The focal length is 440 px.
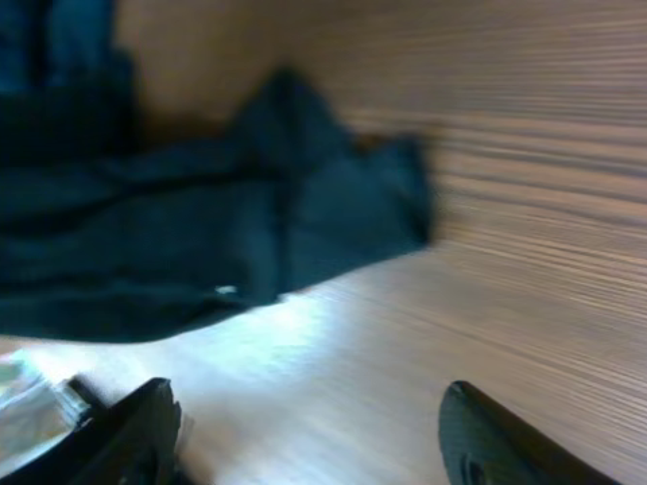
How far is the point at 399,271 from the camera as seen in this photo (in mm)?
241

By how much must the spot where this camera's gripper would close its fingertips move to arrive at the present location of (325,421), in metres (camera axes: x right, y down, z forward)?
(0.005, 0.086, 0.201)

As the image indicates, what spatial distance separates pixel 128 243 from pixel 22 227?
0.061 m

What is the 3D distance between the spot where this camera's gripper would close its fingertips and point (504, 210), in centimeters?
14.5

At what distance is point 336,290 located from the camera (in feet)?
0.891

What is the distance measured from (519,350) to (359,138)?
13.5cm

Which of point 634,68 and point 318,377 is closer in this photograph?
point 634,68

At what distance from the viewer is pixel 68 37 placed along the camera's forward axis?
39.1 centimetres

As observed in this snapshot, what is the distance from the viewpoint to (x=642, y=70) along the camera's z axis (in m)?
0.163

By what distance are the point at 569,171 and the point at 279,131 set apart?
0.164 m

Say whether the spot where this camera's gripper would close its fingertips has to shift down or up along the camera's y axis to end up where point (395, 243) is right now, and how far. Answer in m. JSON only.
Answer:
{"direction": "up", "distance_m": 0.034}

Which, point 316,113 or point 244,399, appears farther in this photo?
point 244,399

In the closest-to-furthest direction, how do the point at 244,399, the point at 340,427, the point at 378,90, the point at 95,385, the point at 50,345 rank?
the point at 378,90, the point at 340,427, the point at 244,399, the point at 95,385, the point at 50,345

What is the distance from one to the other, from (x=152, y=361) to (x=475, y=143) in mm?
382

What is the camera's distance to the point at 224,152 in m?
0.297

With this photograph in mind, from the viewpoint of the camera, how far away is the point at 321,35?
249mm

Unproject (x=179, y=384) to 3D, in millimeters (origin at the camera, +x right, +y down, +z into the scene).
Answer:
(-138, 136, 414)

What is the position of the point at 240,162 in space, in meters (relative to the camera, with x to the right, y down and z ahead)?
(-0.056, -0.054, 0.292)

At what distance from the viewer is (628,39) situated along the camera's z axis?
16.4cm

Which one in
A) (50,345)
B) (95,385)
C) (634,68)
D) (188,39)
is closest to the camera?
(634,68)

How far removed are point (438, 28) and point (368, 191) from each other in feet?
0.278

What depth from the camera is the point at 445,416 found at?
0.096 metres

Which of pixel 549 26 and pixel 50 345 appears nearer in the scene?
pixel 549 26

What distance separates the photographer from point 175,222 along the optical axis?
284 mm

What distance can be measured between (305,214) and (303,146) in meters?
0.041

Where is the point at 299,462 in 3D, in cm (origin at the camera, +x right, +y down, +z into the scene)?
(-1.7, 16.2, 31.9)

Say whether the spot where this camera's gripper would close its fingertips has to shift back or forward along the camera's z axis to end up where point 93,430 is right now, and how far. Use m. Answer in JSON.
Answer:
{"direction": "back", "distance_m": 0.028}
